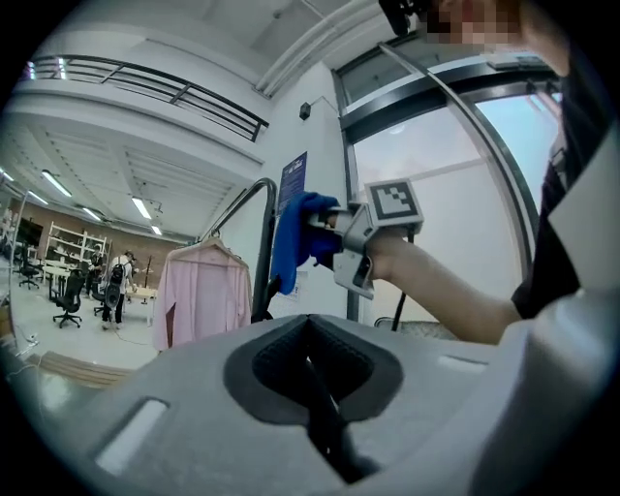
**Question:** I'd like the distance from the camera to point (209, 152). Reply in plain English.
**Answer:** It's 123 centimeters away.

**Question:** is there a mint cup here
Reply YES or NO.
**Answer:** NO

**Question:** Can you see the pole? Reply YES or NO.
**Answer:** YES

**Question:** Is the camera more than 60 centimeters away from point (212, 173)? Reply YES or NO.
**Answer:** YES

